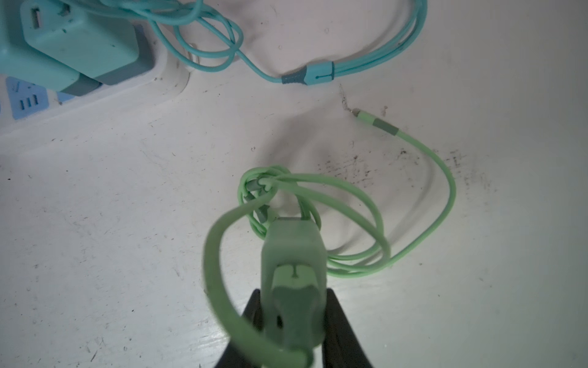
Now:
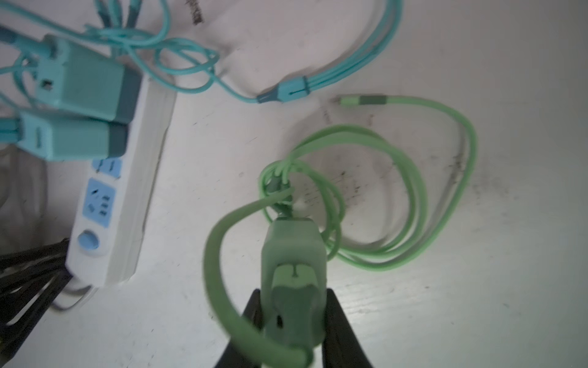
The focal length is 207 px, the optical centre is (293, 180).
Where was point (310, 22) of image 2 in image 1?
[337, 12]
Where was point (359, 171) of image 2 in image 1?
[370, 157]
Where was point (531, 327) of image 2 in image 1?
[498, 297]
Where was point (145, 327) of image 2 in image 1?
[123, 308]
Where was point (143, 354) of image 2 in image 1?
[117, 339]
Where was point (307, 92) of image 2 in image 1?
[332, 77]
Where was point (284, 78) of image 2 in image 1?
[312, 62]
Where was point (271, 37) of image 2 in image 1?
[298, 17]
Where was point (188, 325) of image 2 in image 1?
[178, 304]
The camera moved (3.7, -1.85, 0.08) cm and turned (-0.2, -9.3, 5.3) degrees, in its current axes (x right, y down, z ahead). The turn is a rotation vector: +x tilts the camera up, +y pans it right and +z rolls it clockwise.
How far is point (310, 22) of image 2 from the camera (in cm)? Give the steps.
In image 1: (337, 12)
Lens distortion: small, but non-square pixels can throw off triangulation
Estimated depth ≈ 15.8 cm
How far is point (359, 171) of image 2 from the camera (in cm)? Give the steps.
In image 1: (370, 157)
Lens distortion: small
Corrected for the turn = (370, 157) rotated by (0.2, 9.3, -5.3) degrees = (408, 145)
Parallax in x = 408 - 359 = 49 px
Pixels from centre = 408 - 293 = 115 px
Depth = (focal length · move right - pixels from centre · move ahead) / parallax = (207 · 3.7 - 115 · 0.08) / 49 = (765.9 - 9.2) / 49 = 756.7 / 49 = 15.4 cm
